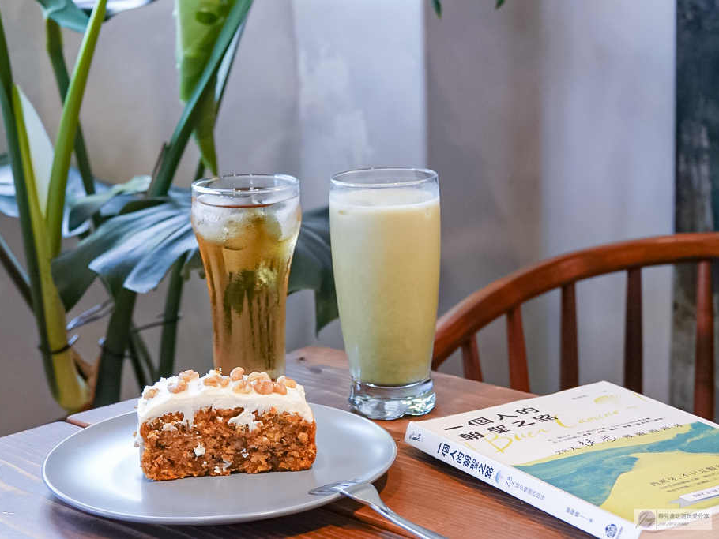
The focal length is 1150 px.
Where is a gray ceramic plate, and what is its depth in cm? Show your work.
Location: (208, 499)
Endpoints: (47, 484), (392, 462)
Span in pixels = sqrt((392 - 47)^2 + (484 - 462)^2) = 346 px
Real span ≈ 19.0 cm
Distance from the camera = focal length * real span / span in pixels = 1150 * 19.0 / 346 = 63.2 cm
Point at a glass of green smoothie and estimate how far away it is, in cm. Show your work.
Location: (387, 284)
Endpoints: (382, 168), (392, 417)
Span in pixels = sqrt((392 - 382)^2 + (417 - 168)^2) = 249 px
Real span ≈ 16.2 cm
Distance from the camera = focal length * real span / span in pixels = 1150 * 16.2 / 249 = 74.8 cm
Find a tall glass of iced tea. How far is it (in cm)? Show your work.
Location: (248, 263)
Endpoints: (245, 174), (251, 370)
Span in pixels = sqrt((251 - 245)^2 + (370 - 174)^2) = 196 px
Real span ≈ 12.6 cm
Distance from the camera = focal length * real span / span in pixels = 1150 * 12.6 / 196 = 73.9 cm
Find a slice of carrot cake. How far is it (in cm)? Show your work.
Location: (223, 425)
Endpoints: (138, 428), (314, 424)
Span in pixels = sqrt((314 - 138)^2 + (428 - 424)^2) = 176 px
Real span ≈ 9.9 cm
Distance from the camera = focal length * real span / span in pixels = 1150 * 9.9 / 176 = 64.7 cm
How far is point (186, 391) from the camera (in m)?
0.652
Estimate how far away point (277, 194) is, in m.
0.718
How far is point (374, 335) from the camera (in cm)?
74.5
